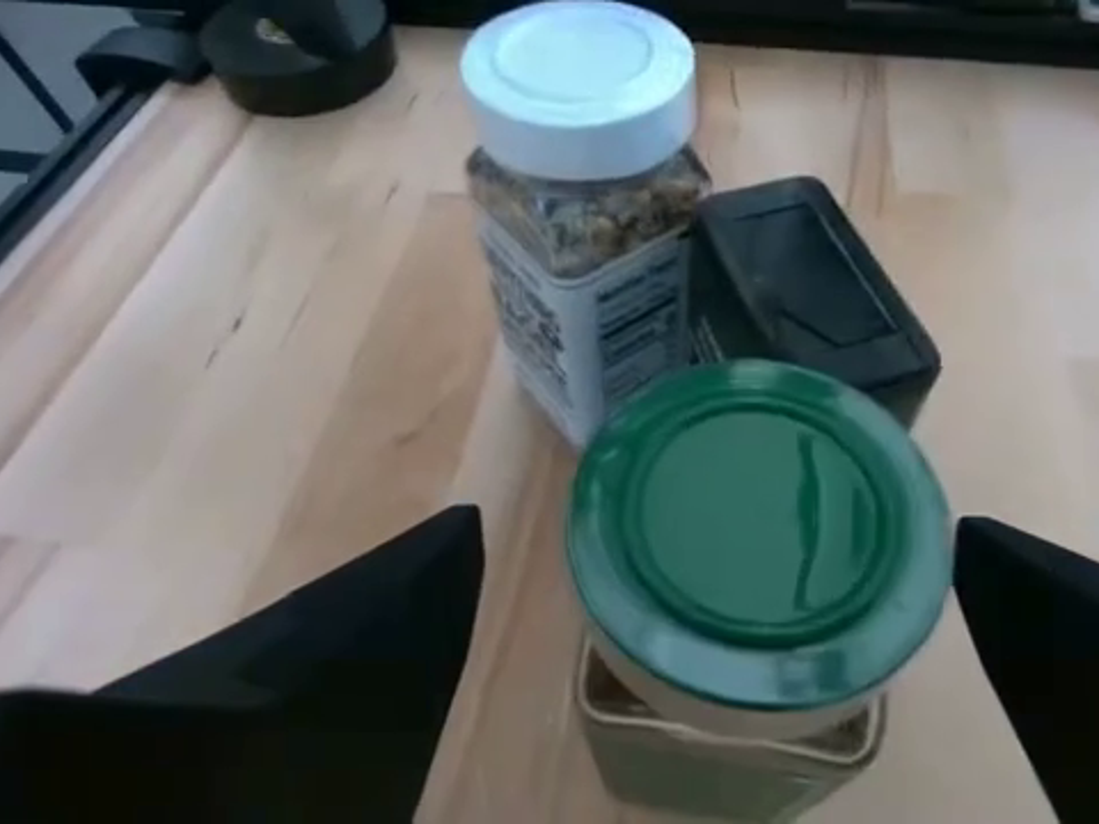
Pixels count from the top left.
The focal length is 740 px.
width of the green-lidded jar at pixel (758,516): 4.3 centimeters
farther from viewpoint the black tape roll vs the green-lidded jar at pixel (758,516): The black tape roll
